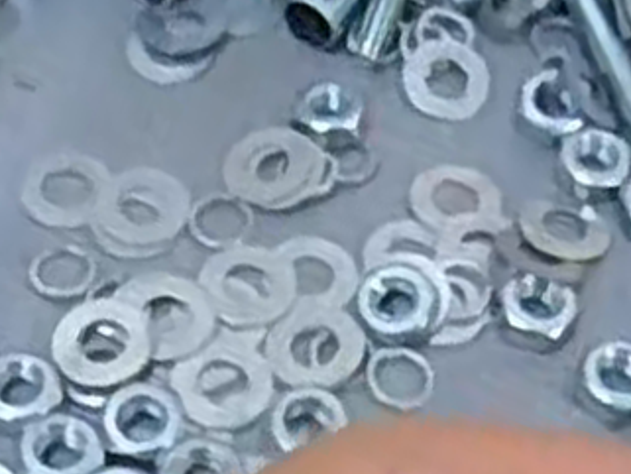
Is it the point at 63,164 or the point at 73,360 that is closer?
the point at 73,360

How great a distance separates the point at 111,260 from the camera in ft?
0.878

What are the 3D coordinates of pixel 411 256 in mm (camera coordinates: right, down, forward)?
(17, 3, 270)

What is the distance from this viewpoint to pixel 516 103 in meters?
0.292

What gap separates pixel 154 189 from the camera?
0.278m

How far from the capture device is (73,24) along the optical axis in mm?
301

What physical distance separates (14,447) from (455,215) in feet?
0.290

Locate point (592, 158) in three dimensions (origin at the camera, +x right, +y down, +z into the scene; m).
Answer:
(0.050, -0.014, 0.283)

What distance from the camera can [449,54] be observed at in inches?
11.71

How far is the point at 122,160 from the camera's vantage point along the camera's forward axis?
0.282m

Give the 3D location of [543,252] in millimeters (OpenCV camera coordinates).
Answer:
(40, 3, 272)

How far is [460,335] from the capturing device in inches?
10.35

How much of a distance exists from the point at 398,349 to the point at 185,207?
0.155 ft

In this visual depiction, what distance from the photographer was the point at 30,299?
26.2 cm

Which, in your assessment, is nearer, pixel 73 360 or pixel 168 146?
pixel 73 360

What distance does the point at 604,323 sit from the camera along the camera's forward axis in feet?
0.864

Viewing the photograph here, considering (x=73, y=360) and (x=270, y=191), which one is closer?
(x=73, y=360)

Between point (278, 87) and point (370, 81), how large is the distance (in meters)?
0.017

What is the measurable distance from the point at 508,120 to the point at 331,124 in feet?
0.109

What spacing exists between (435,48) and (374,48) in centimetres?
1.2

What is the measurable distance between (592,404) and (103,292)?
84 millimetres
